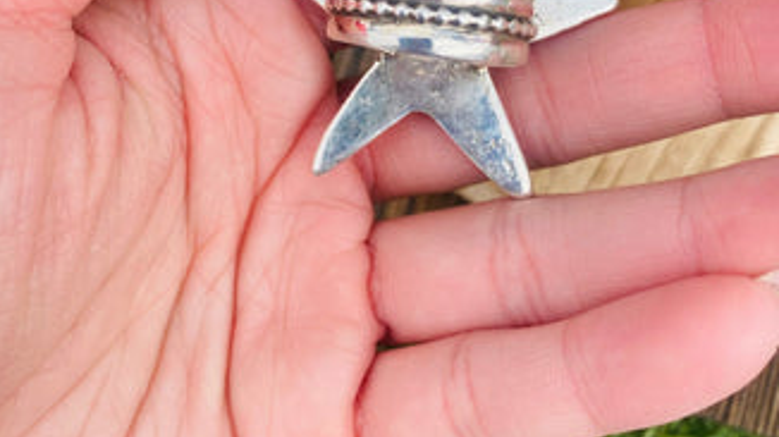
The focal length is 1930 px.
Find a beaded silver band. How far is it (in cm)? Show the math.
Location: (431, 15)
Edge pixels: (326, 1), (536, 29)
Size in pixels = sqrt((536 - 326)^2 + (29 - 1)^2) = 212 px
True size: about 2.6 cm
Depth = focal length * true size / size in pixels = 1930 * 2.6 / 212 = 23.7 cm
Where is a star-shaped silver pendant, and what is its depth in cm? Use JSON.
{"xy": [438, 39], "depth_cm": 23.4}
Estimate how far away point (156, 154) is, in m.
0.245
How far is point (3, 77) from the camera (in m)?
0.228
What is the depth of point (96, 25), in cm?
25.0
